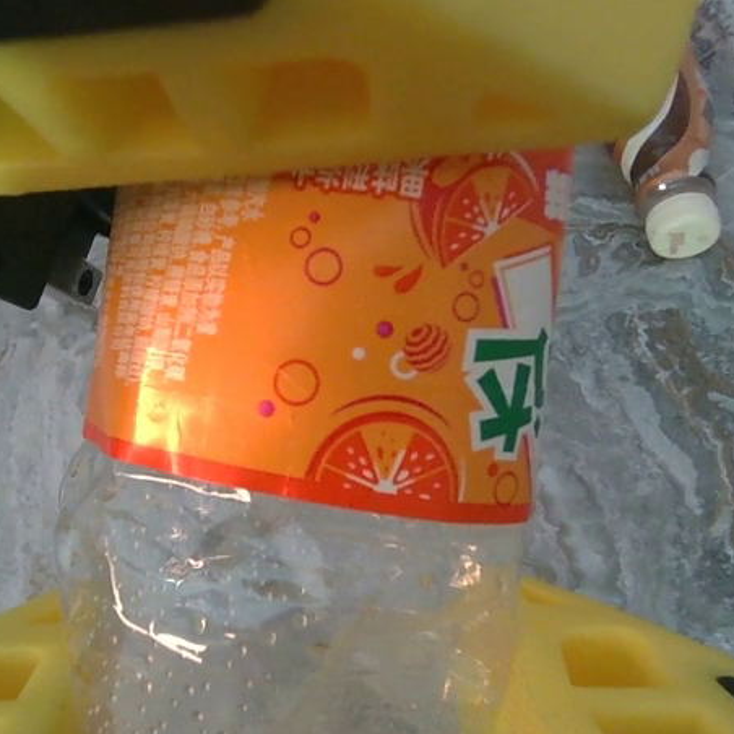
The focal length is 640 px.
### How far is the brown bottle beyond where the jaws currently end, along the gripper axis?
0.290 m

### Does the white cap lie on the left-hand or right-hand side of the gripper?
right

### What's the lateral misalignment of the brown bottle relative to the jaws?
0.209 m to the right

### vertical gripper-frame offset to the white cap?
0.004 m up

